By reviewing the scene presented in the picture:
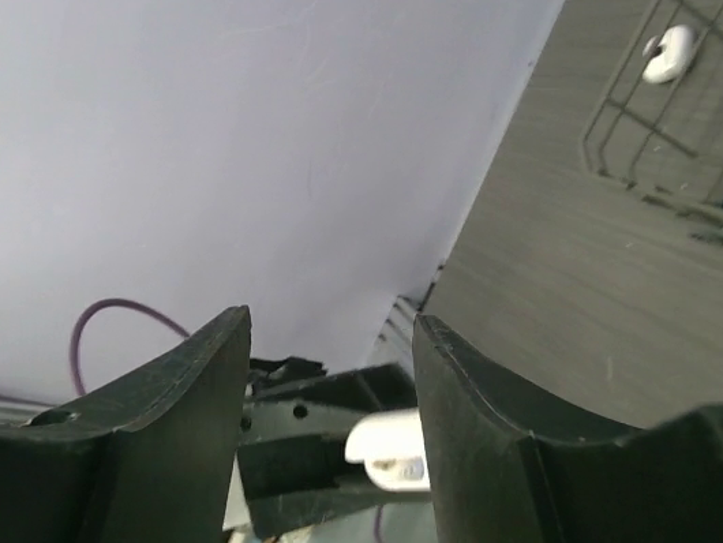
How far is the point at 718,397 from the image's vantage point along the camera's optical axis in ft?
1.450

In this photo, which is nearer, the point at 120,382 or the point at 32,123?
the point at 120,382

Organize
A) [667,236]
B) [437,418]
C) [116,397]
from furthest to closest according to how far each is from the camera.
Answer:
[667,236] → [437,418] → [116,397]

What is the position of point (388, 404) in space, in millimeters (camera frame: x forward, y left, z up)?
(295, -14, -73)

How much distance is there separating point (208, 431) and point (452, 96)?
0.759 m

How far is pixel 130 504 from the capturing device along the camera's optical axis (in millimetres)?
65

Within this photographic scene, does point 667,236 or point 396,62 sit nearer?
point 667,236

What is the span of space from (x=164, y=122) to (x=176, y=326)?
0.288m

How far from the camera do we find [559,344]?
0.587 metres

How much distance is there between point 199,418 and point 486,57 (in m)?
0.795

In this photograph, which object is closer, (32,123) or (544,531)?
(544,531)

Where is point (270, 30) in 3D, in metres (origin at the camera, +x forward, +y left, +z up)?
(0.663, 0.115, 0.304)

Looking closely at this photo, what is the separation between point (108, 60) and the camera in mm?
609

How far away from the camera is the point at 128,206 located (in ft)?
2.229

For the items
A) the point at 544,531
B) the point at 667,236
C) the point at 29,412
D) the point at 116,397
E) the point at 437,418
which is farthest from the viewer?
the point at 29,412

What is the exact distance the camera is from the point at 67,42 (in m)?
0.587

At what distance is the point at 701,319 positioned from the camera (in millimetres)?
468

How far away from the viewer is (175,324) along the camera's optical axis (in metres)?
0.762

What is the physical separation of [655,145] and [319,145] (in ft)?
1.340

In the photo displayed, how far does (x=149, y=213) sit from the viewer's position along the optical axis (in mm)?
692

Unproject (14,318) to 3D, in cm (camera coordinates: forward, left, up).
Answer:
(68.0, 45.7, -6.2)

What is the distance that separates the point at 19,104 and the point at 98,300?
26.4cm

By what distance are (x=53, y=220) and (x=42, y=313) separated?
13.1 centimetres
